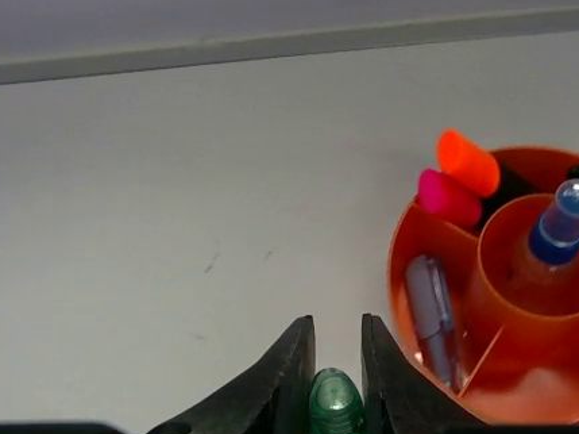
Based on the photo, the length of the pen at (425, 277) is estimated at 0.069 m.
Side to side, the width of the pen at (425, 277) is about 0.020 m.
